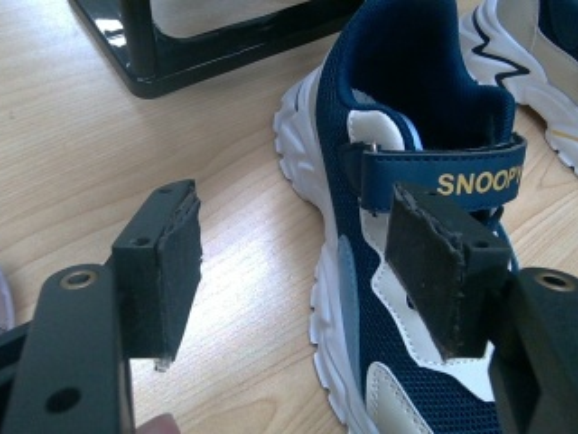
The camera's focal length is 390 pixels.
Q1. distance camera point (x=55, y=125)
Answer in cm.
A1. 21.7

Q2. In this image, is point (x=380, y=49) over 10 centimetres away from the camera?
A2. Yes

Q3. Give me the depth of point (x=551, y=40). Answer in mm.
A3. 257

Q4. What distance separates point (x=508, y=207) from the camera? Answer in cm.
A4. 25.2

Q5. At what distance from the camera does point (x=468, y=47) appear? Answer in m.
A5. 0.300

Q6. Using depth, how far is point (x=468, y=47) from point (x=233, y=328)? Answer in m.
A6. 0.268

